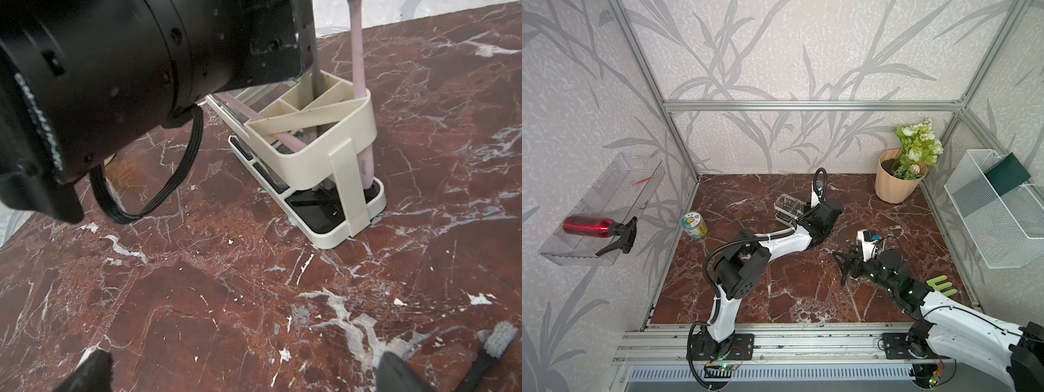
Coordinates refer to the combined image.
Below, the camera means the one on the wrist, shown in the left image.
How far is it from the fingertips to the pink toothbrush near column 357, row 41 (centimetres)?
Roughly 18 cm.

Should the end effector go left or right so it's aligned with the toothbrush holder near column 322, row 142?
Looks like right.

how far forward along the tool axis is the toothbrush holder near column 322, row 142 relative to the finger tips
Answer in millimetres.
Roughly 137 mm ahead of the tips.

